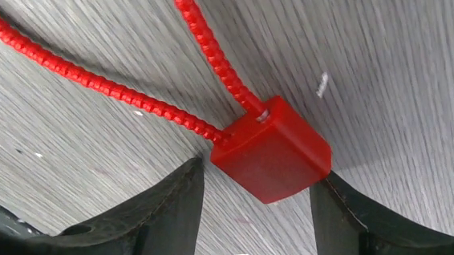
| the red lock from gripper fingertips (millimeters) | 32 |
